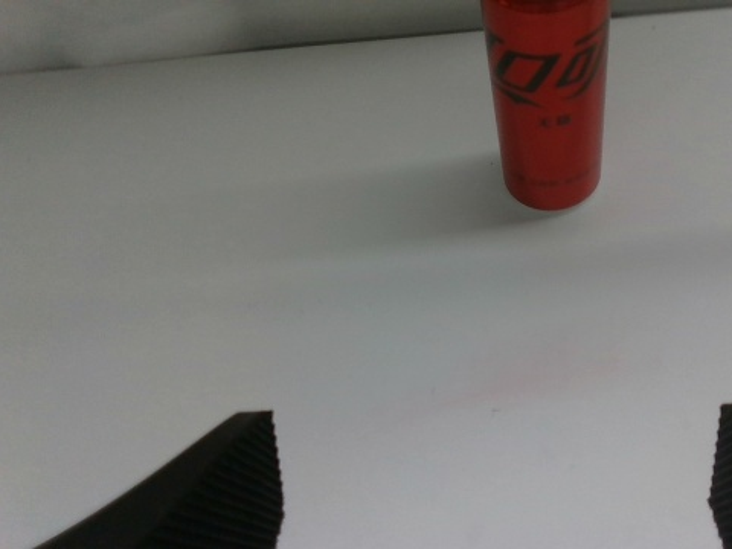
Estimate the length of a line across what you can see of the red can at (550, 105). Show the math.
Actual span ≈ 5.2 cm
Opposite edges: (494, 105), (603, 105)
Apparent span = 603 − 494 = 109 px
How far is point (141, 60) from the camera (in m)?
0.52
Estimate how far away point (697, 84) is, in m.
0.43
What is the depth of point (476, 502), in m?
0.31
